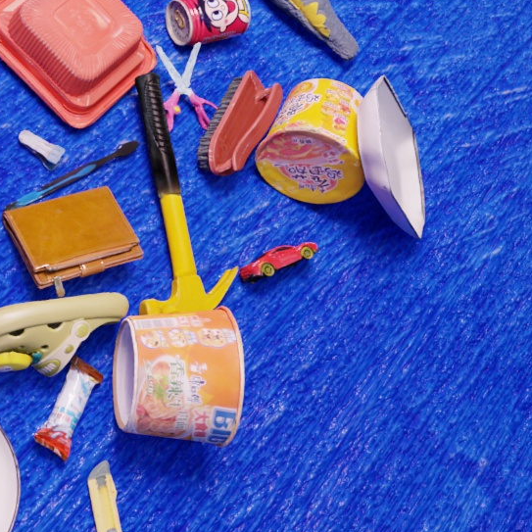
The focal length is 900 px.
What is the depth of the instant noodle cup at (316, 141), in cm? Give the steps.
Edges: (315, 78), (315, 204)
Physical size across the view ~ 16.0 cm
Size in the image = 204 - 78 = 126 px
Distance = focal length * physical size / size in the image = 900 * 16.0 / 126 = 114.3 cm
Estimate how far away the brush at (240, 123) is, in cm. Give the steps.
Edges: (255, 73), (203, 169)
Physical size across the view ~ 13.7 cm
Size in the image = sqrt((255 - 203)**2 + (169 - 73)**2) = 109 px
Distance = focal length * physical size / size in the image = 900 * 13.7 / 109 = 113.1 cm
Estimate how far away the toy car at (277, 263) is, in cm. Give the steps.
Edges: (239, 276), (315, 243)
Physical size across the view ~ 10.2 cm
Size in the image = sqrt((315 - 239)**2 + (276 - 243)**2) = 83 px
Distance = focal length * physical size / size in the image = 900 * 10.2 / 83 = 110.6 cm
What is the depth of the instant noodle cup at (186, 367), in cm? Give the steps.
Edges: (220, 306), (220, 446)
Physical size across the view ~ 15.0 cm
Size in the image = 446 - 306 = 140 px
Distance = focal length * physical size / size in the image = 900 * 15.0 / 140 = 96.4 cm
